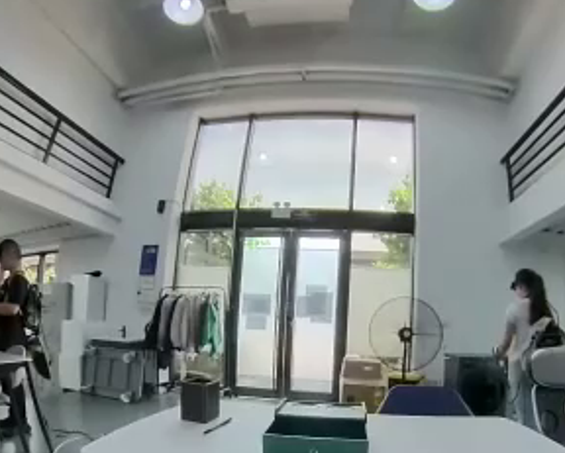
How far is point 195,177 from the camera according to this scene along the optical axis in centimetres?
519.0

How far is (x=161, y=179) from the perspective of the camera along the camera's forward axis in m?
4.928

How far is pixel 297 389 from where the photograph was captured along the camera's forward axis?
369.3 centimetres

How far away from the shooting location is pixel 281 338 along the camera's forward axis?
397.0cm

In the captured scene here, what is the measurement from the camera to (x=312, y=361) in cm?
378.5

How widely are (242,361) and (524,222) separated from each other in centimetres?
426.8

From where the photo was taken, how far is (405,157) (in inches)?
181.04

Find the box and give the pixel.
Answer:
(314, 434)

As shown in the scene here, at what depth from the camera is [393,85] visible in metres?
4.713

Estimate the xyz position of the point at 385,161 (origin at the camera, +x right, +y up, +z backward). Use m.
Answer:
(1.560, 1.074, -4.630)

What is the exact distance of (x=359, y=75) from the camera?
4584 mm

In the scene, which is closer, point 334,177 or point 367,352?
point 367,352

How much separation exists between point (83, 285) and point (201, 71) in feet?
12.593

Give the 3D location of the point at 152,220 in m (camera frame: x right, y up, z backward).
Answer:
(-2.008, 0.159, -4.702)

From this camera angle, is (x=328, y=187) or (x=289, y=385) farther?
(x=328, y=187)

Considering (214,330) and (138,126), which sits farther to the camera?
(138,126)

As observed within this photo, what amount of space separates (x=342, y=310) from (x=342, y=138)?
109.77 inches

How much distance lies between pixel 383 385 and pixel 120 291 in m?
4.062
